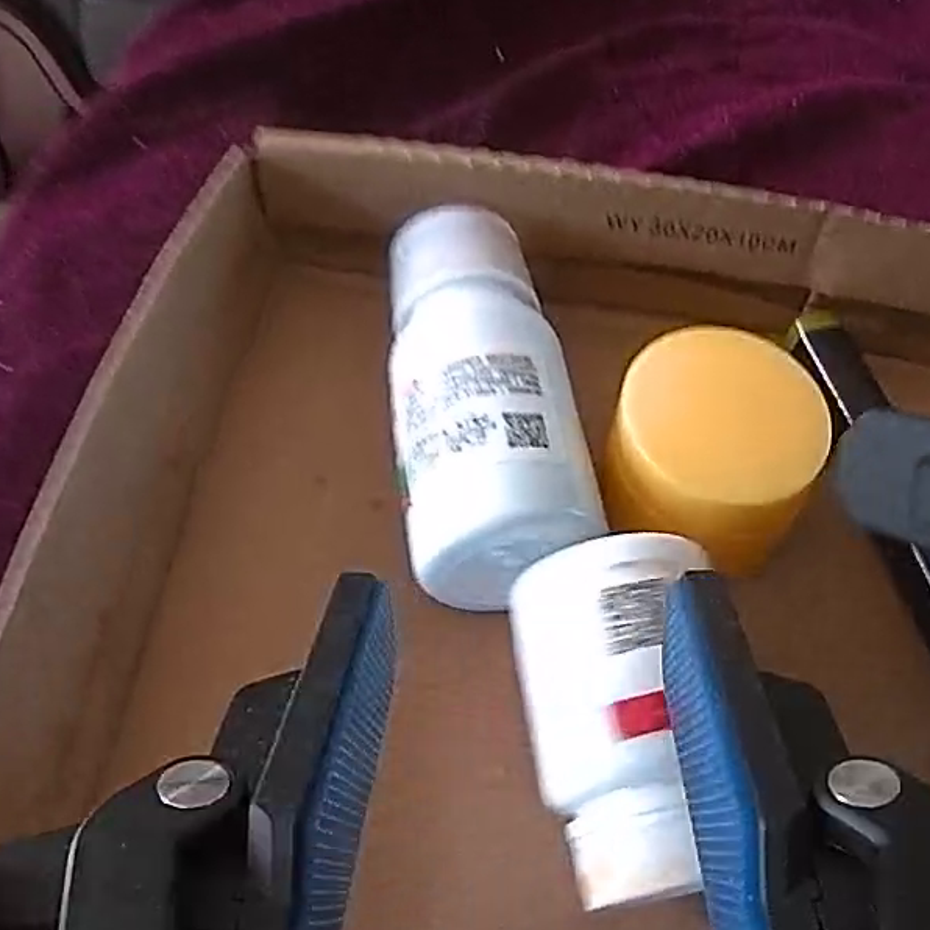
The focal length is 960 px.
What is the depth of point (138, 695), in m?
0.16
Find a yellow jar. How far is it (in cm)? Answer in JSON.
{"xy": [715, 445], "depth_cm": 16.2}
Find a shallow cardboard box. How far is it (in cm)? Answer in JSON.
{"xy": [141, 400], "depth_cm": 16.6}
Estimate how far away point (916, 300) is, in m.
0.20
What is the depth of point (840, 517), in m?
0.19
